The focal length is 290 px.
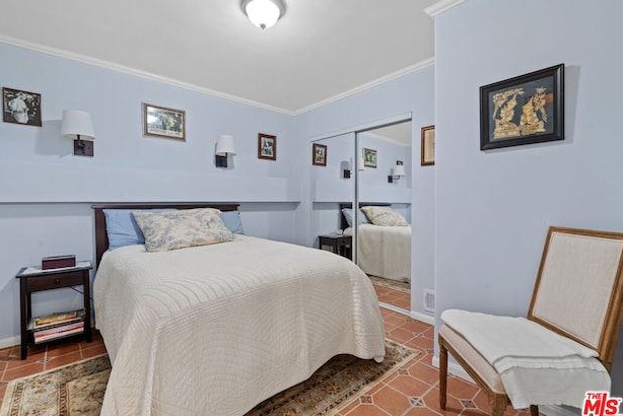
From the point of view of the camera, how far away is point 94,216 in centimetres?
259

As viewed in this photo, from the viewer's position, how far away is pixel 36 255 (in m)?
2.35

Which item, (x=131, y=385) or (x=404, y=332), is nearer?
(x=131, y=385)

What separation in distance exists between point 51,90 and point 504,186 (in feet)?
11.6

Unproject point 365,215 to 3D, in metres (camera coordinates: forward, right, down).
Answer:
(3.56, 0.67, 0.09)

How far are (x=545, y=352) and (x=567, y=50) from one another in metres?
1.47

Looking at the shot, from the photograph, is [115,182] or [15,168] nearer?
[15,168]

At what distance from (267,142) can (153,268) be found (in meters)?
2.57

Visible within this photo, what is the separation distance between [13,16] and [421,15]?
288cm

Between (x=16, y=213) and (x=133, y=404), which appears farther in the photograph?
(x=16, y=213)

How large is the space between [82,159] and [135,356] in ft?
7.27

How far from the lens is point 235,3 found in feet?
6.19

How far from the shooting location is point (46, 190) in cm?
233

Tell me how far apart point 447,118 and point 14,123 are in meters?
3.32

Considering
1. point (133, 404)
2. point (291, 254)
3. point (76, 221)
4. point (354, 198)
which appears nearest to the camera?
point (133, 404)

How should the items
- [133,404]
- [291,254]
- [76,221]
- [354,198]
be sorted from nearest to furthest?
[133,404] < [291,254] < [76,221] < [354,198]

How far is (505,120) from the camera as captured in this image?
1677 mm

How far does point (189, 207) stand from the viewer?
10.3ft

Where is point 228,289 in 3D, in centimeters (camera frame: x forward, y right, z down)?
(143, -42, 41)

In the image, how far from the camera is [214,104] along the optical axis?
11.2 feet

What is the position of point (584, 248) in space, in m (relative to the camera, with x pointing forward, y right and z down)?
(1.33, 1.25, 0.18)

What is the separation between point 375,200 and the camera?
3.46m

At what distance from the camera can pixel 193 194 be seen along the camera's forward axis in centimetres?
316
